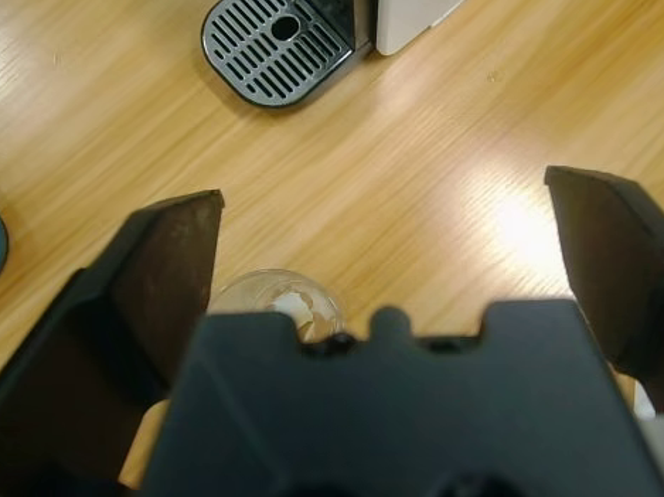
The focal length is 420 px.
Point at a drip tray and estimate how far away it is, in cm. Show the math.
Position in the image: (273, 47)
Endpoints: (229, 83), (308, 4)
Span in the image = √((308 - 229)² + (83 - 4)²) = 112 px
Real span ≈ 7.4 cm
Depth = focal length × real span / span in the image = 420 × 7.4 / 112 = 27.8 cm
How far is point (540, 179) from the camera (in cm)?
29.9
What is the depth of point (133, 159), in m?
0.286
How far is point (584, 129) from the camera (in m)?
0.304
